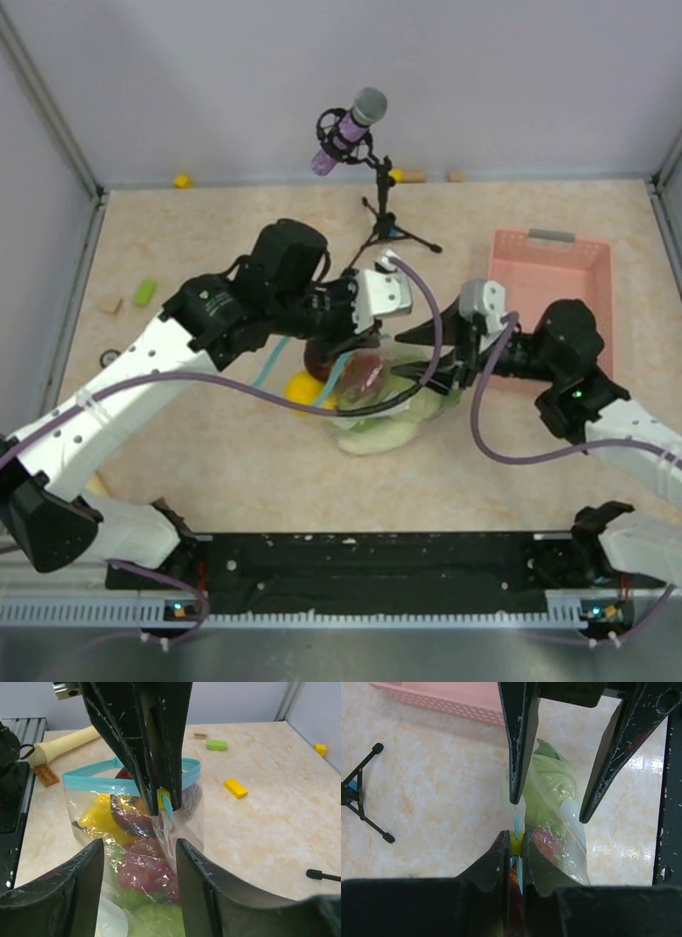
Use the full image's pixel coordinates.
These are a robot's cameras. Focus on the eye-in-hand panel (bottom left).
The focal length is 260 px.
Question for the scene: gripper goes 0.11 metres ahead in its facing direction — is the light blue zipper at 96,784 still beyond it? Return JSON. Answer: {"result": false}
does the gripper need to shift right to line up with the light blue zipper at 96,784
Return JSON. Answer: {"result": false}
